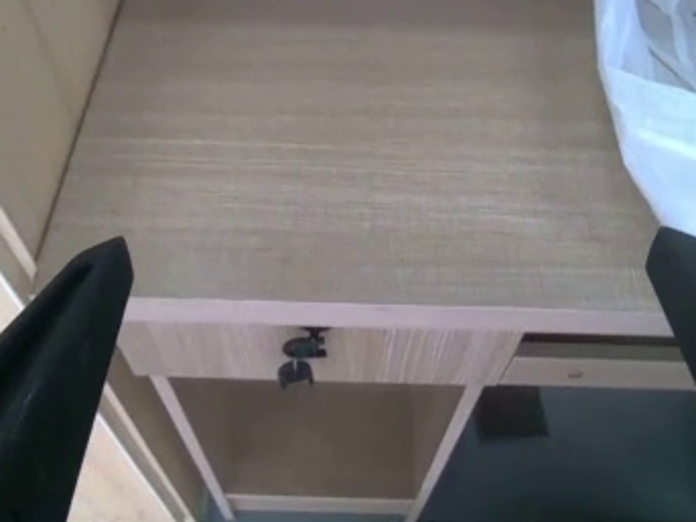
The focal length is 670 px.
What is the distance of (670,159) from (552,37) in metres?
0.207

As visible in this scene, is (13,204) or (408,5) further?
(408,5)

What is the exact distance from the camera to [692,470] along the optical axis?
107.5 cm

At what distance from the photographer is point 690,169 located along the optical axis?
1.281 ft

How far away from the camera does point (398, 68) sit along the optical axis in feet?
1.719

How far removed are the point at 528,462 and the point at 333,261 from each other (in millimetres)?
786

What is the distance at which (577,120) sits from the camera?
0.501 metres

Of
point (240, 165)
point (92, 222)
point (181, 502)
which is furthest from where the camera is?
point (181, 502)

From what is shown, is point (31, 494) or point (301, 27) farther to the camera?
point (301, 27)

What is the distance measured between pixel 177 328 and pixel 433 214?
0.189 m

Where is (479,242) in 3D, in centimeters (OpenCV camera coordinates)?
(8.4, -1.1, 43.0)

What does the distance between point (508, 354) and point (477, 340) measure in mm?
35

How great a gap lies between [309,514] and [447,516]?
0.212m

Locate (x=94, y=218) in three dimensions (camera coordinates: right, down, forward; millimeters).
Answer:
(-164, -27, 425)

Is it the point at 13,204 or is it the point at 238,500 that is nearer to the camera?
the point at 13,204

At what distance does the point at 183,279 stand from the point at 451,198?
0.184 m

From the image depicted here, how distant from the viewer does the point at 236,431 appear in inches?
37.42

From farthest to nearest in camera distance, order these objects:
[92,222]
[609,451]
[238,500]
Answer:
[609,451], [238,500], [92,222]

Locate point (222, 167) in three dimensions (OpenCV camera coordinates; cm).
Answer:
(-8.6, -6.4, 45.6)

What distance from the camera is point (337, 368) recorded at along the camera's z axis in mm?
501

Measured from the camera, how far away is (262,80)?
0.508 m

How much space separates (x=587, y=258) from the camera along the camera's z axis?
428 mm

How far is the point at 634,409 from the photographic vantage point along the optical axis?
3.721ft
